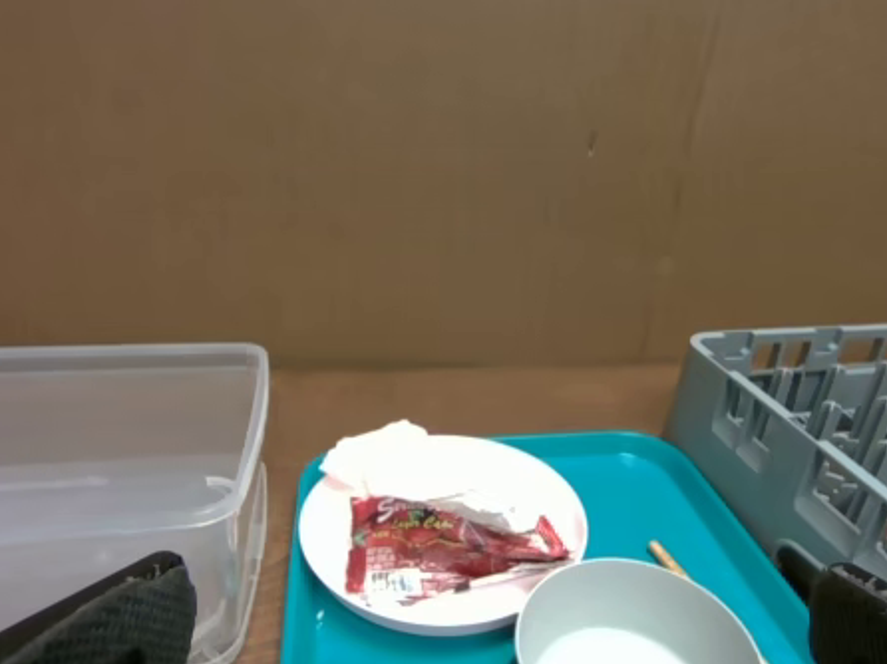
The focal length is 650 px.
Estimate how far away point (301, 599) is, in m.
0.368
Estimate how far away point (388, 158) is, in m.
0.573
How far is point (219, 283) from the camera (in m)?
0.596
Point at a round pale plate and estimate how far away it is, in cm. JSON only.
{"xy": [500, 470], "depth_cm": 48.0}
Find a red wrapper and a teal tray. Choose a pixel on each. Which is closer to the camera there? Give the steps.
Red wrapper: pixel (420, 549), depth ≈ 38.8 cm
Teal tray: pixel (651, 499), depth ≈ 49.3 cm
Comparison: 38.8 < 49.3
Closer to the camera: red wrapper
